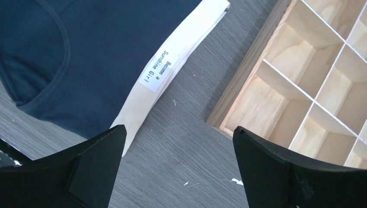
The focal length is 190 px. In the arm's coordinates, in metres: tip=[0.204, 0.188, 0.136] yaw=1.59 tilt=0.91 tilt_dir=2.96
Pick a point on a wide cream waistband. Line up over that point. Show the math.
Wide cream waistband: at (173, 65)
Going straight down, the gripper lands at: (157, 119)
Error right in the picture ≈ 0.020 m
Error up in the picture ≈ 0.077 m
Picture right, in the arm's axes = (cos(yaw), sin(yaw)) = (cos(1.59), sin(1.59)) = (-0.019, 1.000)
Picture up, in the arm's axes = (-sin(yaw), cos(yaw)) = (-1.000, -0.019)
Move = error right * picture right + error up * picture up = 0.020 * (-0.019, 1.000) + 0.077 * (-1.000, -0.019) = (-0.077, 0.019) m
New position = tip + move = (0.204, 0.188) + (-0.077, 0.019) = (0.127, 0.207) m
Length of the move = sqrt((-0.077)^2 + 0.019^2) = 0.079 m
Lined up already (within 0.02 m)? 0.079 >= 0.02, so no
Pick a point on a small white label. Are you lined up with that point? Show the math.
Small white label: at (158, 71)
Going straight down, the gripper lands at: (157, 119)
Error right in the picture ≈ -0.002 m
Error up in the picture ≈ 0.066 m
Picture right, in the arm's axes = (cos(yaw), sin(yaw)) = (cos(1.59), sin(1.59)) = (-0.019, 1.000)
Picture up, in the arm's axes = (-sin(yaw), cos(yaw)) = (-1.000, -0.019)
Move = error right * picture right + error up * picture up = -0.002 * (-0.019, 1.000) + 0.066 * (-1.000, -0.019) = (-0.066, -0.003) m
New position = tip + move = (0.204, 0.188) + (-0.066, -0.003) = (0.138, 0.185) m
Length of the move = sqrt((-0.066)^2 + (-0.003)^2) = 0.066 m
Lined up (within 0.02 m)? 0.066 >= 0.02, so no
